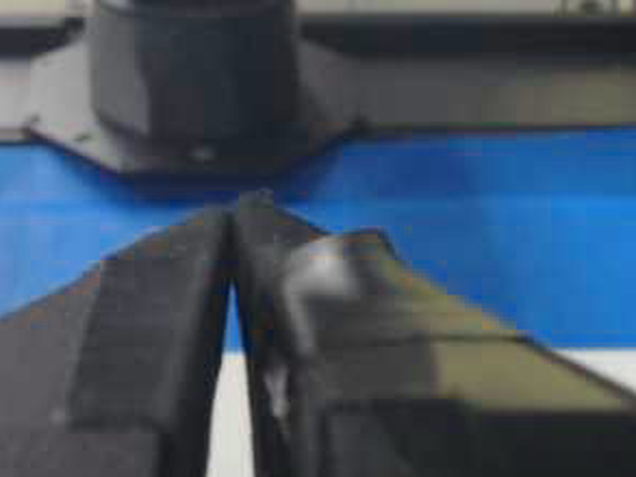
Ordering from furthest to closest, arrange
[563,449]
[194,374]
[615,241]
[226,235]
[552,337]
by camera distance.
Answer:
[615,241] > [552,337] > [226,235] > [194,374] > [563,449]

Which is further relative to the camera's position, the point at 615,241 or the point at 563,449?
the point at 615,241

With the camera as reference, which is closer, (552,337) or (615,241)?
(552,337)

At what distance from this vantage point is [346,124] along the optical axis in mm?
806

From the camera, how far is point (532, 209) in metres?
0.75

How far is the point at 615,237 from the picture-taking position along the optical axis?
0.73 meters

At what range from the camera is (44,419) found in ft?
0.29

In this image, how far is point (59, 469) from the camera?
0.08 meters

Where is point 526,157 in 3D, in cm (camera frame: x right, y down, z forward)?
(11.6, -4.6, 80.0)

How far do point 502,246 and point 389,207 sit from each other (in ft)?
0.21

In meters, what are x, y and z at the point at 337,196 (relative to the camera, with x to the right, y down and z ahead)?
(0.010, -0.022, 0.751)

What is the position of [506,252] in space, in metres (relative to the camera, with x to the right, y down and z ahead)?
(0.094, 0.007, 0.714)

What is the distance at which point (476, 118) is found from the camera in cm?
83.7

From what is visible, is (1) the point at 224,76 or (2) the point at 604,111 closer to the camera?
(1) the point at 224,76

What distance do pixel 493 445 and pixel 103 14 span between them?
2.242ft

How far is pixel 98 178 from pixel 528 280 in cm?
24.4

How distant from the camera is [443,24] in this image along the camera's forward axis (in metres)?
0.92

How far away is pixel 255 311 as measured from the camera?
0.441 ft

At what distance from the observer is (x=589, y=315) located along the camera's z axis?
2.205 feet

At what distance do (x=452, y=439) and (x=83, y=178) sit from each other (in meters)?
0.70

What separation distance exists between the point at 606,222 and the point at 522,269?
2.68 inches

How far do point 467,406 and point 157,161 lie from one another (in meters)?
0.68

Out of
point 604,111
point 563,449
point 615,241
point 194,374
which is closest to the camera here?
point 563,449
